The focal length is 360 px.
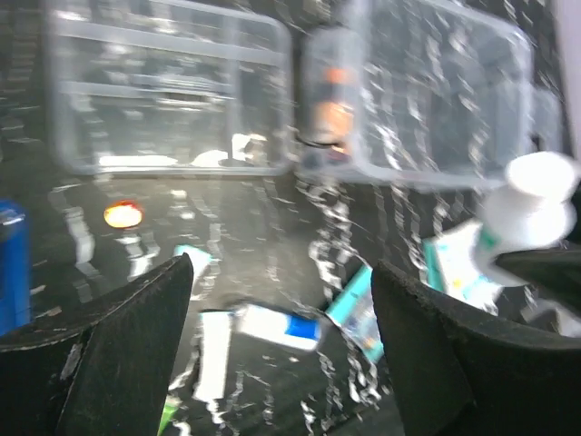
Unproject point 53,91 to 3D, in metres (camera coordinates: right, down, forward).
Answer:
(-0.195, -0.109, 0.297)

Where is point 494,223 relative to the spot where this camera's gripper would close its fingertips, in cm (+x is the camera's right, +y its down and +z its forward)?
(12.8, -1.7, 6.3)

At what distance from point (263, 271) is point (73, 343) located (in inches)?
12.28

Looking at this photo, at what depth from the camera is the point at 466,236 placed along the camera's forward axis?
468mm

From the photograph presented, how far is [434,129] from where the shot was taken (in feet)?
1.552

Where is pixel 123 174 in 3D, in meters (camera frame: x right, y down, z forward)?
(-0.146, -0.041, 0.321)

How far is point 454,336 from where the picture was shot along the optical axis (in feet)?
0.245

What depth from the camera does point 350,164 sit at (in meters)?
0.286

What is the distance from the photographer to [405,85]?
0.451 m

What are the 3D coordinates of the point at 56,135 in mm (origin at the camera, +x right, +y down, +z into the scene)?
(-193, -72, 299)

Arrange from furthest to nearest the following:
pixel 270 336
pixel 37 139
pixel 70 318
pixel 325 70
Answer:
pixel 325 70 → pixel 270 336 → pixel 37 139 → pixel 70 318

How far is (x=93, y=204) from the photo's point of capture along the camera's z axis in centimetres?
31.1

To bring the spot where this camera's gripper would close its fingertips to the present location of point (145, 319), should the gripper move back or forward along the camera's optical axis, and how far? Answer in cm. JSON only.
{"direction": "back", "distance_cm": 4.7}

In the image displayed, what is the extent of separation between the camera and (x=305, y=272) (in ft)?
1.306

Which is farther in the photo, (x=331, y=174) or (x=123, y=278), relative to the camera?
(x=331, y=174)

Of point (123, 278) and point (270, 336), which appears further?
point (270, 336)

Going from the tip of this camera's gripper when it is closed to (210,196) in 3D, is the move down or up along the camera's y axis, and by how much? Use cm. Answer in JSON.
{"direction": "up", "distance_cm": 4.2}

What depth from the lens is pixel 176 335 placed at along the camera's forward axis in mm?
130

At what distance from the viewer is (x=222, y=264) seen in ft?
1.181

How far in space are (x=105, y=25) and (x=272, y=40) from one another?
161mm

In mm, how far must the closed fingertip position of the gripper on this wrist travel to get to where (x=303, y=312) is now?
264

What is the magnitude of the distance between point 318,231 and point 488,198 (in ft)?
0.681

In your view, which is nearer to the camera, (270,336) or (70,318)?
(70,318)

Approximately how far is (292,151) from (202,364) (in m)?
0.236

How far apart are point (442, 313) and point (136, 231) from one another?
0.297 metres

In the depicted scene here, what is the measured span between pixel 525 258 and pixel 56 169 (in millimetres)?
354

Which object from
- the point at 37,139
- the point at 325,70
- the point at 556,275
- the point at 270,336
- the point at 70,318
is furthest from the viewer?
the point at 325,70
